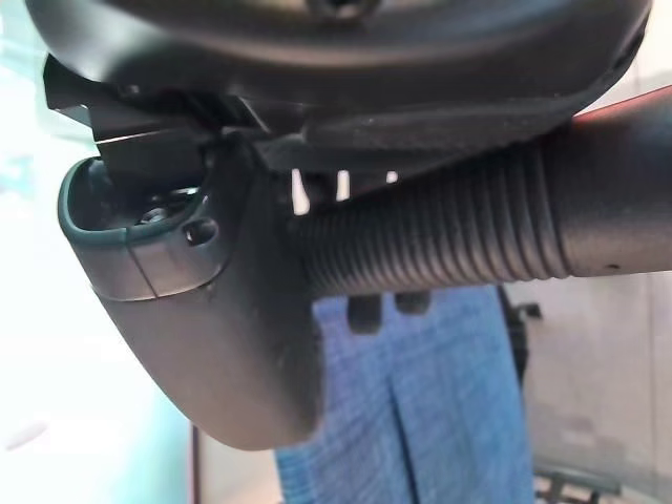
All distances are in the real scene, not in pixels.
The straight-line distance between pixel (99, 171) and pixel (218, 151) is 2.6 centimeters.
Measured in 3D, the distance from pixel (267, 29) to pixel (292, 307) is 5.5 centimeters.
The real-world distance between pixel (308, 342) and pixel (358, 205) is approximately 4.0 centimeters.
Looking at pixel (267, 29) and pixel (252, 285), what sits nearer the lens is pixel (267, 29).
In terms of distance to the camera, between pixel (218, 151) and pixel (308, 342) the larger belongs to pixel (308, 342).
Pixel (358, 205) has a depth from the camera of 8.1 centimeters.
